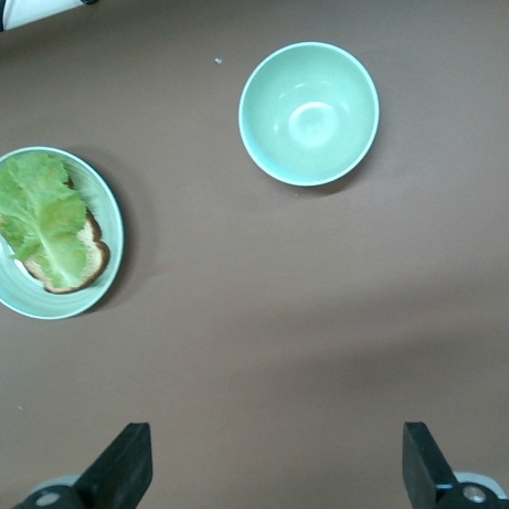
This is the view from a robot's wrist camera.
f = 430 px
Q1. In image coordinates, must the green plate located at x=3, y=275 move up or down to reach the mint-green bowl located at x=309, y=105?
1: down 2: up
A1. 2: up

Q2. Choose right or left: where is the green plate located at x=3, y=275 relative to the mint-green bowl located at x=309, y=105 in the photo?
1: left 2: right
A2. 1: left

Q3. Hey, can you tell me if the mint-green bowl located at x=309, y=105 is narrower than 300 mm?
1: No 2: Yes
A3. 2: Yes

